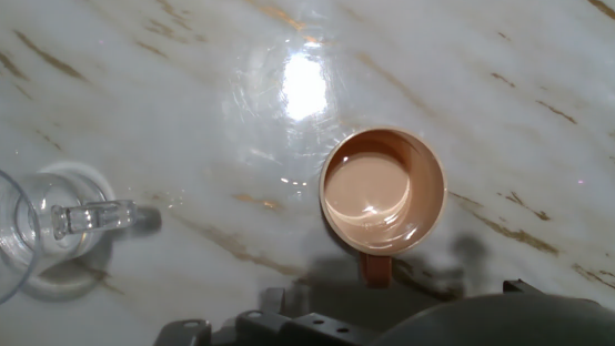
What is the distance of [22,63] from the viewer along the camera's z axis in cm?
42.2

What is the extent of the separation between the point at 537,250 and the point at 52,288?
41.0cm

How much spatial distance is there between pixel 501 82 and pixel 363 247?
0.200 meters

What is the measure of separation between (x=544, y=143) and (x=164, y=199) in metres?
0.323

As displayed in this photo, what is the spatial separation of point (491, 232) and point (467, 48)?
15.6 centimetres

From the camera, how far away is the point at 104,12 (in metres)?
0.422

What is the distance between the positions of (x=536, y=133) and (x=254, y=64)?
9.58 inches

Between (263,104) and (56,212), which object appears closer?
(56,212)

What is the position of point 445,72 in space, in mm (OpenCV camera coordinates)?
(116, -84, 422)

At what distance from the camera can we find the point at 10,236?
1.337 feet

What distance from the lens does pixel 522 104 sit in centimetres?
42.2

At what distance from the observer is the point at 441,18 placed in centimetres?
42.1

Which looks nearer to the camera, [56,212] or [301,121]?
[56,212]

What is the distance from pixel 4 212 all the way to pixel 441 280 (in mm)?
362

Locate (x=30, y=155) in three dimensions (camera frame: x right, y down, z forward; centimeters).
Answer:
(-23.3, -1.4, 42.3)

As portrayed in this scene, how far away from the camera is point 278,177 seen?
0.424 metres

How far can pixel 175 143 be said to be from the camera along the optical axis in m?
0.424

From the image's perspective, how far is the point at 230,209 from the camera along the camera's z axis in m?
0.425

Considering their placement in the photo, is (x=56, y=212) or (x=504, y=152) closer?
(x=56, y=212)

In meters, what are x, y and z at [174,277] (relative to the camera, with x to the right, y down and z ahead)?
(-0.112, 0.089, 0.426)

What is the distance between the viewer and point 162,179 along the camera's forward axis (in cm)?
42.4
